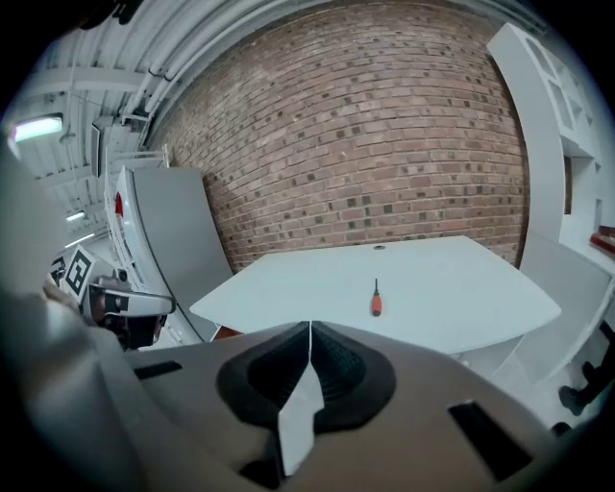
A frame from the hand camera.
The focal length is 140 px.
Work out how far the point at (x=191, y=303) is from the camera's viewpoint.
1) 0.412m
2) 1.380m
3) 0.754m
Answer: 3
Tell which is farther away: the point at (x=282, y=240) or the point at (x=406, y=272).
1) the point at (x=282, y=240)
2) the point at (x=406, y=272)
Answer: 1
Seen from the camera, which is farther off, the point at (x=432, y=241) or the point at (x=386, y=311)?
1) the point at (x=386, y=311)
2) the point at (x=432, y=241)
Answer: 2
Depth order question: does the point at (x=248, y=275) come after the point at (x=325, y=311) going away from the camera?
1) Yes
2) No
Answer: 1
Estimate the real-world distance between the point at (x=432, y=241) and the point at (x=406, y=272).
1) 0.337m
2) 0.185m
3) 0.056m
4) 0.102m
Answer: 1
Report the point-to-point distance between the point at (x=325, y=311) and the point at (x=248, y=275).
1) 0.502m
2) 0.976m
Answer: 1
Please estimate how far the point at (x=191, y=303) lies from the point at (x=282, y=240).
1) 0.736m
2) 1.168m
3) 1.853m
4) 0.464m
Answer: 1
